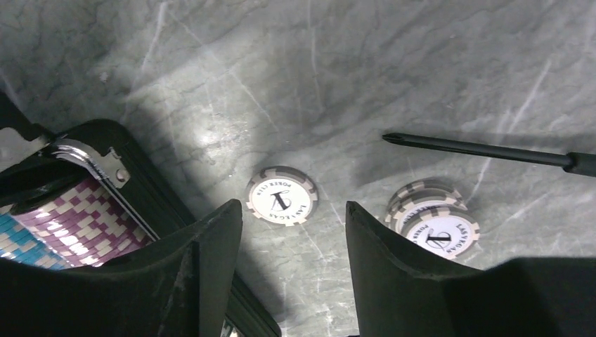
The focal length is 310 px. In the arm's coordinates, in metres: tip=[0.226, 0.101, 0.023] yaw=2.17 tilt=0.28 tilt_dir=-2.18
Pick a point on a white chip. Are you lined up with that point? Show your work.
White chip: pixel (282, 192)
Going straight down, the gripper lands at: (295, 185)
Error right in the picture ≈ -0.008 m
Error up in the picture ≈ -0.006 m
Picture right, in the arm's axes = (cos(yaw), sin(yaw)) = (cos(2.17), sin(2.17)) = (-0.564, 0.826)
Picture up, in the arm's axes = (-sin(yaw), cos(yaw)) = (-0.826, -0.564)
Move = error right * picture right + error up * picture up = -0.008 * (-0.564, 0.826) + (-0.006) * (-0.826, -0.564) = (0.009, -0.003) m
Goal = tip + move = (0.226, 0.101) + (0.009, -0.003) = (0.235, 0.098) m
Distance to move = sqrt(0.009^2 + (-0.003)^2) = 0.009 m
Lined up (within 0.02 m)? 0.009 < 0.02, so yes
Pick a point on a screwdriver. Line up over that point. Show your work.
Screwdriver: pixel (576, 163)
Going straight down, the gripper lands at: (295, 185)
Error right in the picture ≈ 0.123 m
Error up in the picture ≈ 0.027 m
Picture right, in the arm's axes = (cos(yaw), sin(yaw)) = (cos(2.17), sin(2.17)) = (-0.564, 0.826)
Picture up, in the arm's axes = (-sin(yaw), cos(yaw)) = (-0.826, -0.564)
Move = error right * picture right + error up * picture up = 0.123 * (-0.564, 0.826) + 0.027 * (-0.826, -0.564) = (-0.092, 0.086) m
Goal = tip + move = (0.226, 0.101) + (-0.092, 0.086) = (0.134, 0.187) m
Distance to move = sqrt((-0.092)^2 + 0.086^2) = 0.126 m
Lined up to begin with (within 0.02 m)? 0.126 >= 0.02, so no
